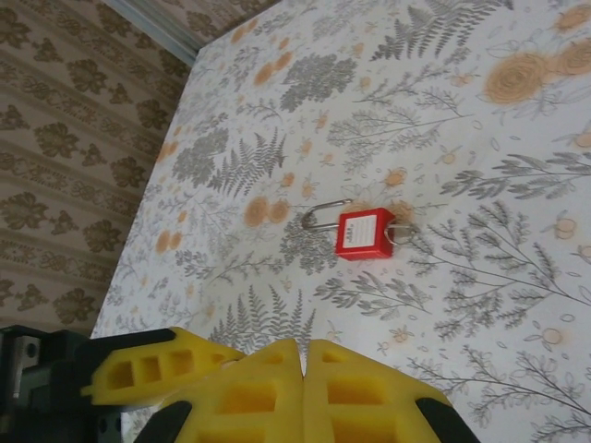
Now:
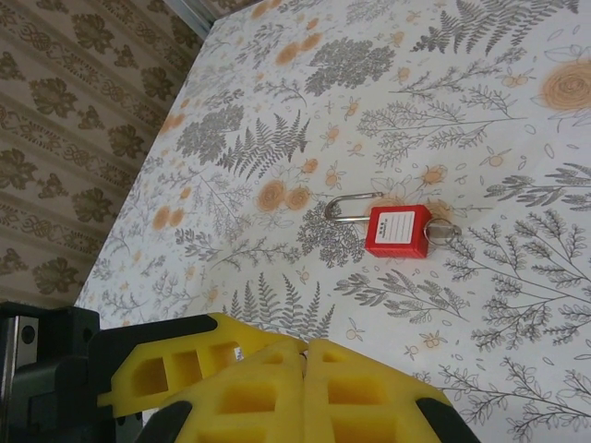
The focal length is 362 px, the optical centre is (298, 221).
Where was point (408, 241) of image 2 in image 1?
[372, 243]
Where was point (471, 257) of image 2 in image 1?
[431, 253]
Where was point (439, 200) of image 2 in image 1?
[400, 201]
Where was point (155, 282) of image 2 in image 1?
[161, 304]
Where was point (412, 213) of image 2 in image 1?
[374, 216]
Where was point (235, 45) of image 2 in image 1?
[218, 71]
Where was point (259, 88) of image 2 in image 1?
[240, 109]
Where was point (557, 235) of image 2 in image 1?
[505, 224]
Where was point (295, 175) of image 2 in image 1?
[275, 190]
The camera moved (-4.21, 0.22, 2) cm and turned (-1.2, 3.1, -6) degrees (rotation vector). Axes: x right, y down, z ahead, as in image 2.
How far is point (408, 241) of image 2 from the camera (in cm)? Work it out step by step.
In image 1: (372, 243)
Lens distortion: small
Without the rotation = (372, 243) rotated by (1.2, -3.1, 6) degrees = (349, 242)
Shift in x = 349 − 408 = -59 px
Pixels from centre = 349 − 298 = 51 px
Depth = (focal length × move right − pixels from centre × move ahead) / shift = (362 × (-4.21) − 51 × 2) / (-59) = (-1524.02 − 102) / (-59) = -1626.02 / (-59) = 27.6 cm
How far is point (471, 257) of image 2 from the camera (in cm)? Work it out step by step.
In image 1: (431, 253)
Lens distortion: small
Without the rotation = (431, 253) rotated by (1.2, -3.1, 6) degrees = (405, 257)
Shift in x = 405 − 471 = -66 px
Pixels from centre = 405 − 298 = 107 px
Depth = (focal length × move right − pixels from centre × move ahead) / shift = (362 × (-4.21) − 107 × 2) / (-66) = (-1524.02 − 214) / (-66) = -1738.02 / (-66) = 26.3 cm
